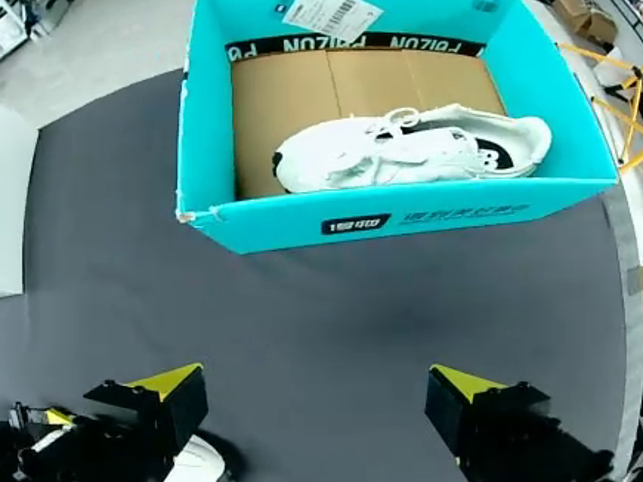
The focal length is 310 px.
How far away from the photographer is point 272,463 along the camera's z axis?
0.291 metres

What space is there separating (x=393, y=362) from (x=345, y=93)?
0.337 meters

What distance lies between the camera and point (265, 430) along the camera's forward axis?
0.984 feet

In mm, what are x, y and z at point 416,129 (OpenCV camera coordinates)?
(93, -111, 283)

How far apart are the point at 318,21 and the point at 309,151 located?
0.663 ft

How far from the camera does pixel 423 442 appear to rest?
29.8 centimetres

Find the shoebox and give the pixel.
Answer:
(414, 218)

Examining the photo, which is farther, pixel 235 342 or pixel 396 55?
pixel 396 55

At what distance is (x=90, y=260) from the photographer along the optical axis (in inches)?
13.13

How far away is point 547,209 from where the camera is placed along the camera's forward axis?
294mm

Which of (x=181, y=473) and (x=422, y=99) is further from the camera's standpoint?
(x=422, y=99)

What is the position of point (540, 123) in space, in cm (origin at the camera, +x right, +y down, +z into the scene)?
(22.5, -12.4, 24.6)

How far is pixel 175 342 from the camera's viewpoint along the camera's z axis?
0.317 m

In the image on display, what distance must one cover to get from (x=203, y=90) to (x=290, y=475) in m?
0.421

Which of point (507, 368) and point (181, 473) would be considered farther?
point (507, 368)

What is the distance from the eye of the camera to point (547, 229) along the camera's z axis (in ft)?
1.157

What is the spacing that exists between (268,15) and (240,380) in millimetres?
437

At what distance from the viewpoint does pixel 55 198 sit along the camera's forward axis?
351 millimetres
